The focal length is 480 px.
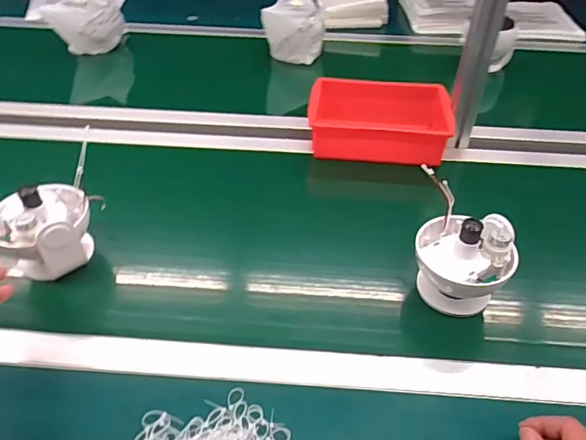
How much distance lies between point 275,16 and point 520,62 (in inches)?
33.82

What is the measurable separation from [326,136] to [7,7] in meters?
1.171

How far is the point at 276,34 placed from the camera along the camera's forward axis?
1.049m

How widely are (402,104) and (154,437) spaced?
0.673 m

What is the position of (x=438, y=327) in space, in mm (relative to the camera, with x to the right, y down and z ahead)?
(203, 149, 655)

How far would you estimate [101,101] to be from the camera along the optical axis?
4.111 ft

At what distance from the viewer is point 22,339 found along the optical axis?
0.633 metres

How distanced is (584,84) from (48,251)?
149.0 cm

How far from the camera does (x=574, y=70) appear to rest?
139.2 centimetres

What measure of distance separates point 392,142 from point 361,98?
12.5 cm

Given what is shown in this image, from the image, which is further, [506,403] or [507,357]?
[507,357]

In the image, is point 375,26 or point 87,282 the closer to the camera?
point 87,282

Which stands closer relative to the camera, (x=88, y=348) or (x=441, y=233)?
(x=441, y=233)

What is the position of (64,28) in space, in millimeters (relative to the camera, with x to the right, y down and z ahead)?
(-507, -425, 1078)

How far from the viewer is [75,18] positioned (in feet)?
3.514

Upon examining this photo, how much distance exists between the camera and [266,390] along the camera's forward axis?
0.514 m

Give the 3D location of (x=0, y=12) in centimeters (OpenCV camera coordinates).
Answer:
(-83.3, -59.3, 139.0)

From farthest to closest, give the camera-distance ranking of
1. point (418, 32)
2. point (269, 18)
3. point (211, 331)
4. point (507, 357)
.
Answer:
point (418, 32)
point (269, 18)
point (211, 331)
point (507, 357)

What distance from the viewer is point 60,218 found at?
621 millimetres

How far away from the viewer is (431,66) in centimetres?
122.4

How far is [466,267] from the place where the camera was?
1.779 ft

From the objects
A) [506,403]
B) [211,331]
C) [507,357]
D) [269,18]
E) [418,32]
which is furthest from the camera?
[418,32]

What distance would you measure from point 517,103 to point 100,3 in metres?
1.245
